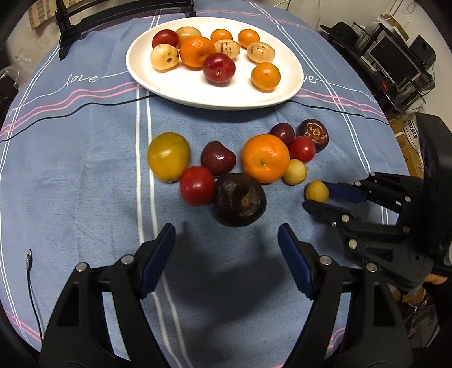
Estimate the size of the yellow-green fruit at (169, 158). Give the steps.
Physical span ≈ 4.1 cm
Edge pixels: (169, 132), (169, 182)
Apparent span = 182 - 132 = 50 px
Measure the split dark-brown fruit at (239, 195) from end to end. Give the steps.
Physical span ≈ 4.3 cm
Edge pixels: (239, 173), (239, 226)
Apparent span = 226 - 173 = 53 px
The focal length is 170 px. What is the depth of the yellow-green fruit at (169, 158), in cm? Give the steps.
Depth = focal length * physical span / apparent span = 170 * 4.1 / 50 = 13.9 cm
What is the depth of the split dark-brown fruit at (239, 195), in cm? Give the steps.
Depth = focal length * physical span / apparent span = 170 * 4.3 / 53 = 13.8 cm
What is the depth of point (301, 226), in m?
0.159
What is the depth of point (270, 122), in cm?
19.5
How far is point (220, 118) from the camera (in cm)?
18.5
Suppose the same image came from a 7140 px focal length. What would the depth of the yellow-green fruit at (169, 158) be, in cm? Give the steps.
Depth = focal length * physical span / apparent span = 7140 * 4.1 / 50 = 585.5 cm
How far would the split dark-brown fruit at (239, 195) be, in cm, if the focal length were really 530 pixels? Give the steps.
Depth = focal length * physical span / apparent span = 530 * 4.3 / 53 = 43.0 cm
